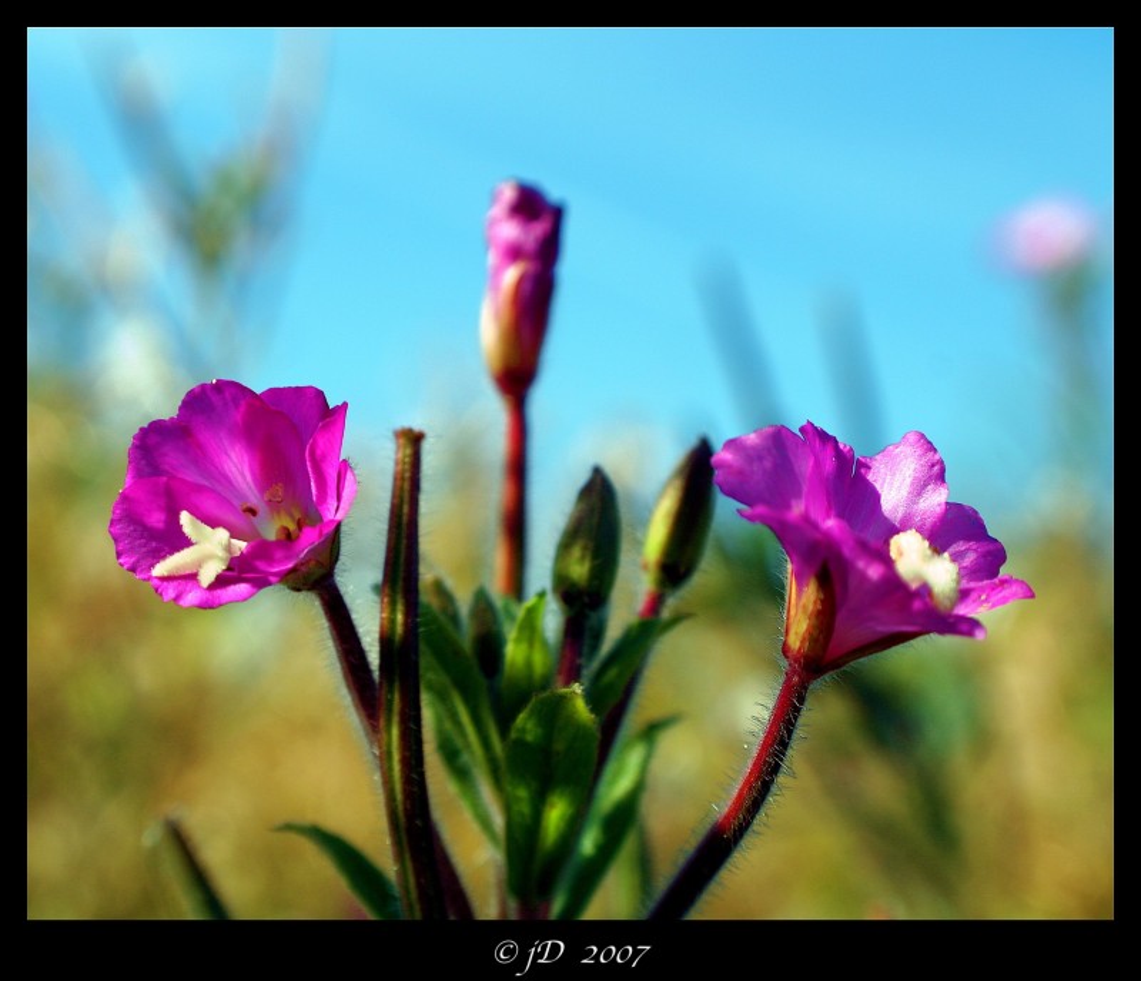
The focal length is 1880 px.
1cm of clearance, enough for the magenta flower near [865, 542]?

nope

